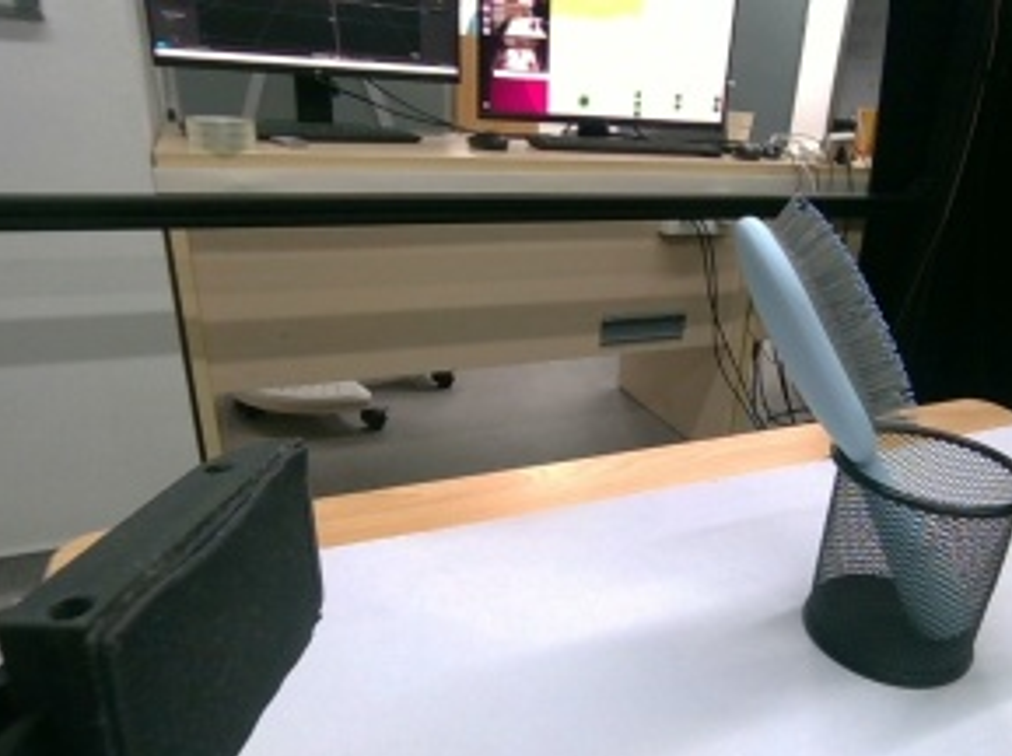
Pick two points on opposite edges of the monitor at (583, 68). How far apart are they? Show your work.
Physical size ≈ 59.9 cm
Endpoints: (477, 68), (726, 68)
Size in pixels = 726 - 477 = 249 px
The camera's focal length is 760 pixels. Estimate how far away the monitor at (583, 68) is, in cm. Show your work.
Depth = focal length · physical size / size in pixels = 760 · 59.9 / 249 = 182.8 cm
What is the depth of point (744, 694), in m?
0.343
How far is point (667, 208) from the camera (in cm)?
123.8
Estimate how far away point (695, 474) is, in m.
0.576
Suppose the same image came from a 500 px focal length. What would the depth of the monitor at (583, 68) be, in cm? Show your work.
Depth = focal length · physical size / size in pixels = 500 · 59.9 / 249 = 120.3 cm
